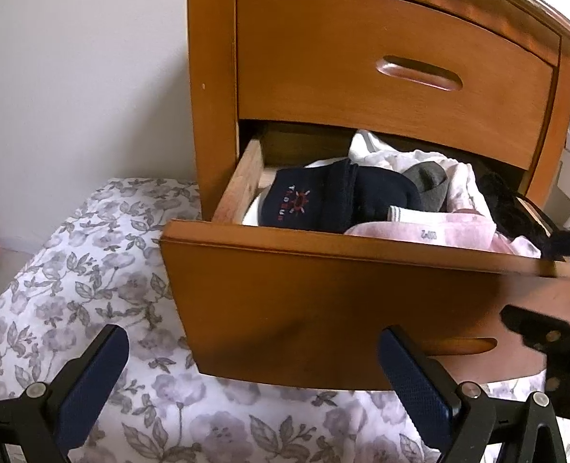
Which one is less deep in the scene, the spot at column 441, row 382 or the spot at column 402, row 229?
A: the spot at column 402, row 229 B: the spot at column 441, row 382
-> B
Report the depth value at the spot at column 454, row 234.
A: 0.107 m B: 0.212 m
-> B
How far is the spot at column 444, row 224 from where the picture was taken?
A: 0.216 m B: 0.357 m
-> A
